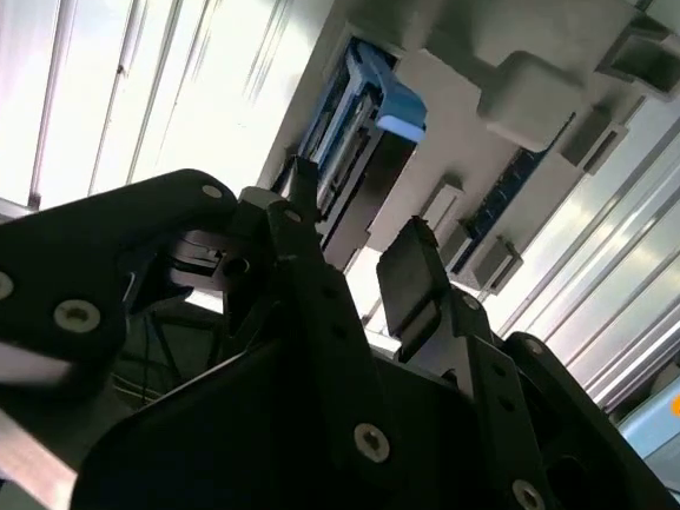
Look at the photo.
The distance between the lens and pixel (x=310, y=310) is 0.082 m.
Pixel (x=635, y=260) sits 0.393 m from the camera.
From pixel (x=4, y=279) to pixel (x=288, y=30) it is 0.267 m.
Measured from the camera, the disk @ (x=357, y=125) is 0.170 m away.
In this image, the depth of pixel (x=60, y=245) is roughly 0.073 m.
